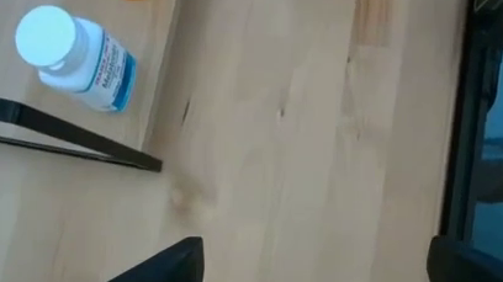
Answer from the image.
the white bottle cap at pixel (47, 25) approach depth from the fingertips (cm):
16.7
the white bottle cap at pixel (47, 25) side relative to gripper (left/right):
left
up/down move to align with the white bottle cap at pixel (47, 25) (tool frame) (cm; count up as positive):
6.8
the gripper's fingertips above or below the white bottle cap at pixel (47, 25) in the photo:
below
